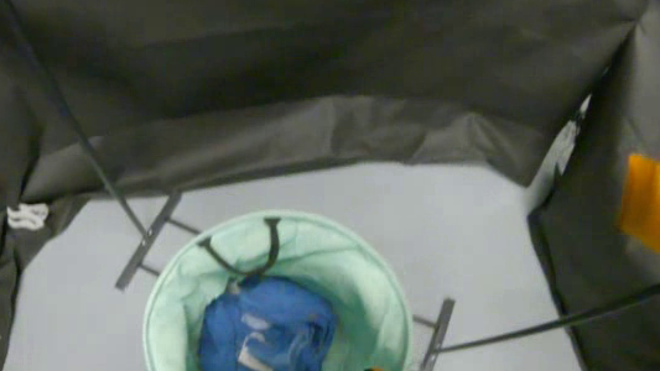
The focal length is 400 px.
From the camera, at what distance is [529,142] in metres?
0.966

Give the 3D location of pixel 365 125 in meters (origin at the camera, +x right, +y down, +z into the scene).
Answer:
(0.084, -0.154, 0.887)

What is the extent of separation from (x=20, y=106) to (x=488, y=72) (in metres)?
1.010

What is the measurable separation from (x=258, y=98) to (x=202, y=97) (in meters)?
0.113

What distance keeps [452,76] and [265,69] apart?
39.8 centimetres

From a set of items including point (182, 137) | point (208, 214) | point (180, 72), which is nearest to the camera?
point (180, 72)

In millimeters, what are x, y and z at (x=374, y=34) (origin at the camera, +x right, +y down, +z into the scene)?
(92, -320, 690)

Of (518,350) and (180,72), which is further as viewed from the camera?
(518,350)

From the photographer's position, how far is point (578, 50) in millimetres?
708

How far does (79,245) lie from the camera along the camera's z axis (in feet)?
2.857

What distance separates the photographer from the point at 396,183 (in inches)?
44.67

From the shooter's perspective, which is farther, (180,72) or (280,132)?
(280,132)

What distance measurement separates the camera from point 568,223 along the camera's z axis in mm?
891

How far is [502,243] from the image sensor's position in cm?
110.3

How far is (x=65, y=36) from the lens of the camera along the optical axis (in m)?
0.518

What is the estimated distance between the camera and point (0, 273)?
0.770m

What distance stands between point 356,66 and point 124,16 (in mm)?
442

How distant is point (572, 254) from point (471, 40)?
0.672 meters

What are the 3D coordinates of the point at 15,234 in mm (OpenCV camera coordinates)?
(-903, 145, 875)

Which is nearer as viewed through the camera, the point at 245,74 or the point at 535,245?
the point at 245,74

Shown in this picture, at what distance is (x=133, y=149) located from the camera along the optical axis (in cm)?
80.4

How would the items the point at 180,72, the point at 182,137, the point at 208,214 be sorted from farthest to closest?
the point at 208,214 → the point at 182,137 → the point at 180,72

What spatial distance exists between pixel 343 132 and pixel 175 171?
1.305 ft
